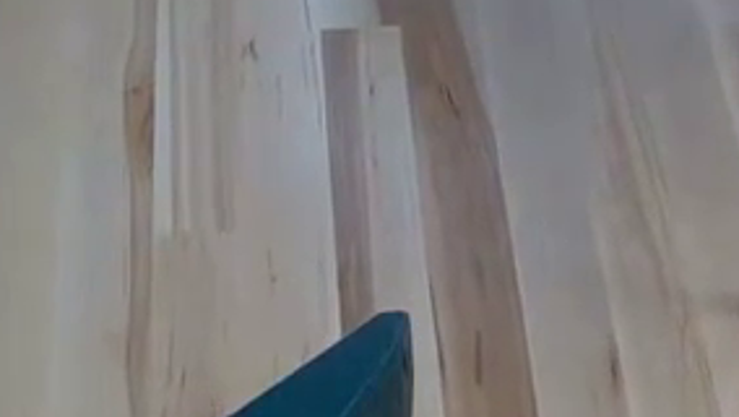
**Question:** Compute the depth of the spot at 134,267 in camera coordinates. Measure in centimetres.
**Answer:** Roughly 43.0 centimetres.

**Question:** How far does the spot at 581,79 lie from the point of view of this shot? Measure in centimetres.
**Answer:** Its depth is about 45.8 centimetres.

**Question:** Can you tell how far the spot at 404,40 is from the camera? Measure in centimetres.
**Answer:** Approximately 47.3 centimetres.

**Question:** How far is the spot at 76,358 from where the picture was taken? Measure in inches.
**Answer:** It's 16.3 inches away.

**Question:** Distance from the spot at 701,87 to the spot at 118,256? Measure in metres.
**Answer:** ~0.319 metres

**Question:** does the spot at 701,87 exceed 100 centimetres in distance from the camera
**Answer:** no

